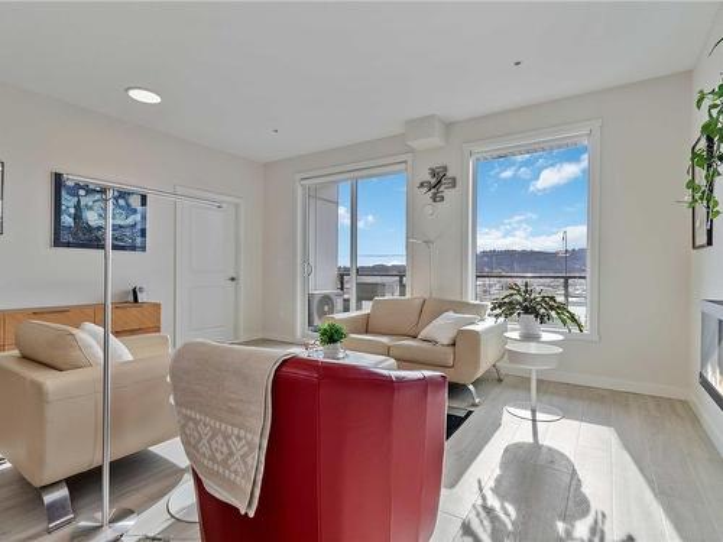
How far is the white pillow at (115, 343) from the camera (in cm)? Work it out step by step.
Edges: (86, 322), (127, 361)
Real span: about 28.5 cm
Span in the image = sqrt((127 - 86)^2 + (361 - 322)^2) = 57 px
Focal length: about 380 px
Depth = focal length * real span / span in the image = 380 * 28.5 / 57 = 190.0 cm
